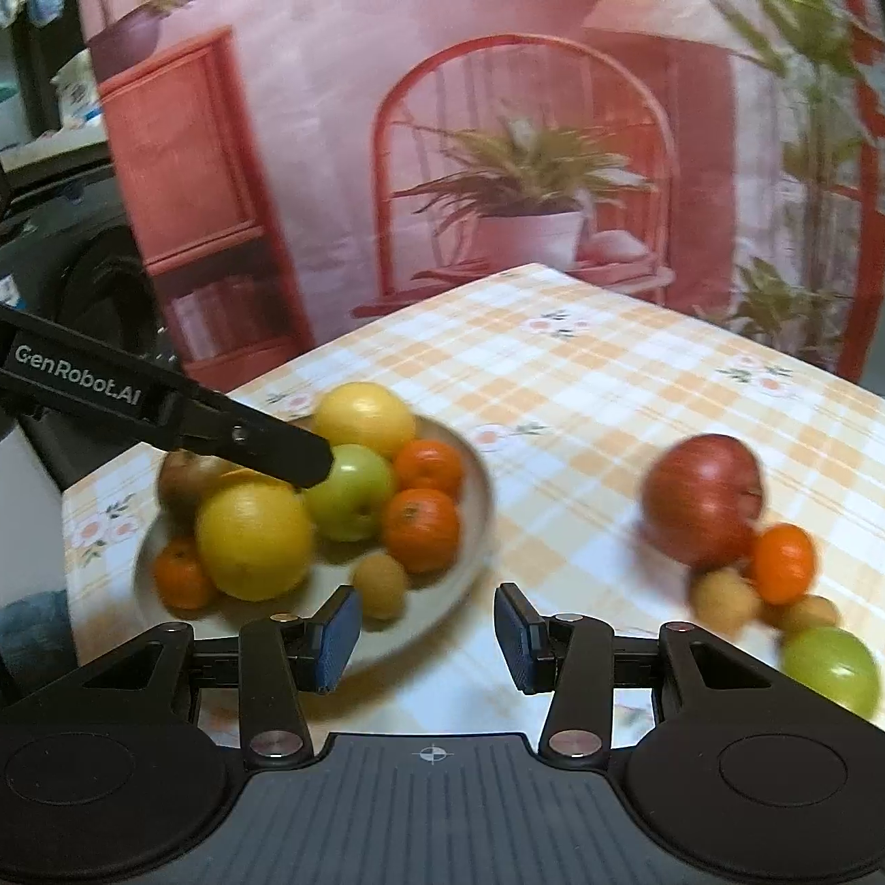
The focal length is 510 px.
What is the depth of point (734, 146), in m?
0.504
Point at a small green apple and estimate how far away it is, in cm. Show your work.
Position in the image: (346, 505)
Edge pixels: (325, 535), (378, 455)
Size in the image = √((378 - 325)² + (535 - 455)²) = 96 px
True size ≈ 4.7 cm
Distance from the camera = focal length × true size / size in the image = 510 × 4.7 / 96 = 25.0 cm
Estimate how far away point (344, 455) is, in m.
0.242
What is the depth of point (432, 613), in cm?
20.0
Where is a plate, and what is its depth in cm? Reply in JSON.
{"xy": [391, 640], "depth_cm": 19.5}
